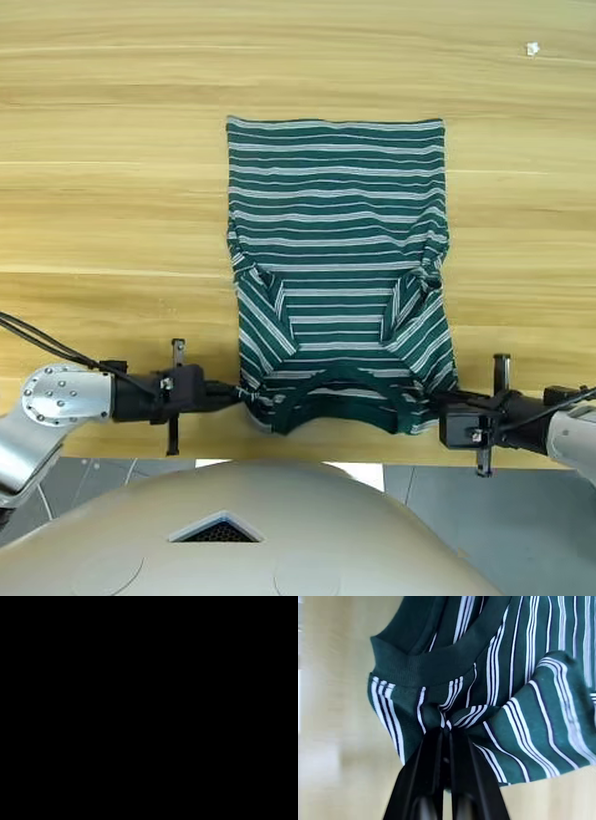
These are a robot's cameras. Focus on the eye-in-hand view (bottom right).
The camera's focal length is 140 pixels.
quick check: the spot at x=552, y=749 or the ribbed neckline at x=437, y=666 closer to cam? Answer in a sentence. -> Between the spot at x=552, y=749 and the ribbed neckline at x=437, y=666, the lens is nearest to the ribbed neckline at x=437, y=666.
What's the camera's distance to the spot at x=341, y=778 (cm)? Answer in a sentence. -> The spot at x=341, y=778 is at a depth of 10.3 cm.
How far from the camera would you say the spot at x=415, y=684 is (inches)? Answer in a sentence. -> From where the picture was taken, the spot at x=415, y=684 is about 3.7 in away.
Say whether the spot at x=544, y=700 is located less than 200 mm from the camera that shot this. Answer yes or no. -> yes
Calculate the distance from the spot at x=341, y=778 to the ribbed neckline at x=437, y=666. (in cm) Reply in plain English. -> Straight-line distance, the spot at x=341, y=778 to the ribbed neckline at x=437, y=666: 10.6 cm.
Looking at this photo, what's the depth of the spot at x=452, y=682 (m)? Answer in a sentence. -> Relative to the camera, the spot at x=452, y=682 sits at a depth of 0.104 m.
